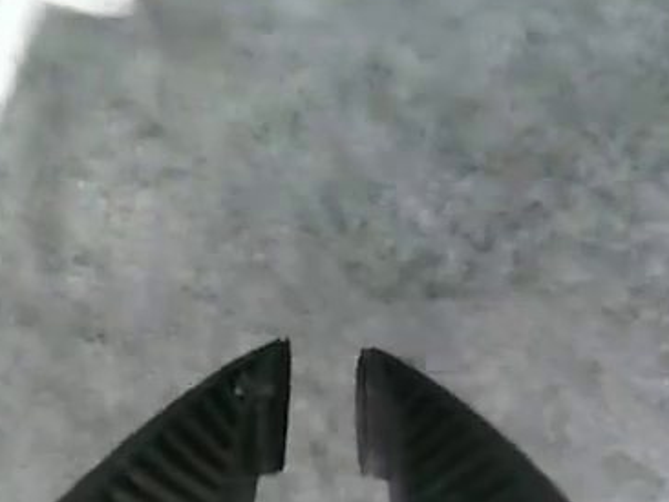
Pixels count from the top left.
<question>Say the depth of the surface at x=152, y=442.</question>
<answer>108 millimetres.</answer>
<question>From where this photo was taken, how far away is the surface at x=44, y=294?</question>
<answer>138 millimetres.</answer>
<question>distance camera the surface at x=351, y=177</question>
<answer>122 millimetres.</answer>
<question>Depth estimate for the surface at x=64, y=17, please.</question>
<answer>116 millimetres.</answer>
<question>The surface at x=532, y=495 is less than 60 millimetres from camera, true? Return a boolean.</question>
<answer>False</answer>
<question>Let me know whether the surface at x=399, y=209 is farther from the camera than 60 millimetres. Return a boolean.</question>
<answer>True</answer>
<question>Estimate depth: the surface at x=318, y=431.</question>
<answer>145 millimetres.</answer>
